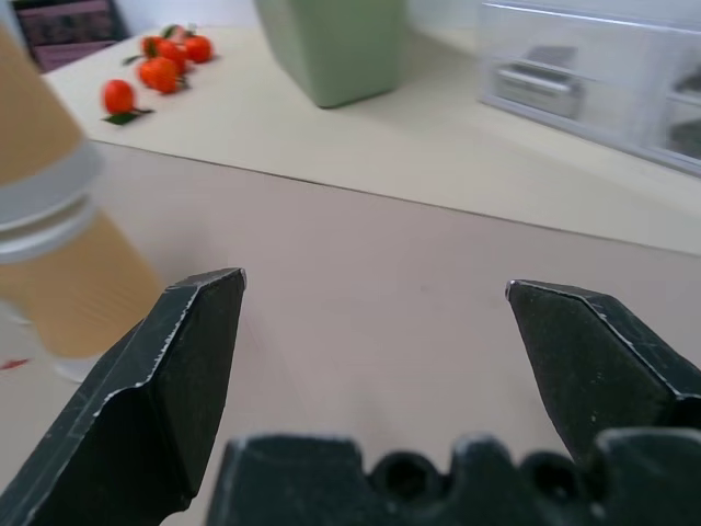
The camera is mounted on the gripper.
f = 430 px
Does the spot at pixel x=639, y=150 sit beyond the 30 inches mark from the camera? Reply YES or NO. NO
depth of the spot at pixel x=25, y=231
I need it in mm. About 187 millimetres
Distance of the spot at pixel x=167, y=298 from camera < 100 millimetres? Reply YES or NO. YES
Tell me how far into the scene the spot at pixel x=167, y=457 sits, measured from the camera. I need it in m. About 0.062 metres
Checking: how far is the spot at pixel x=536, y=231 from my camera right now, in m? About 0.271 metres
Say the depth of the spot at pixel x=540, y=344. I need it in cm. About 8.9 centimetres
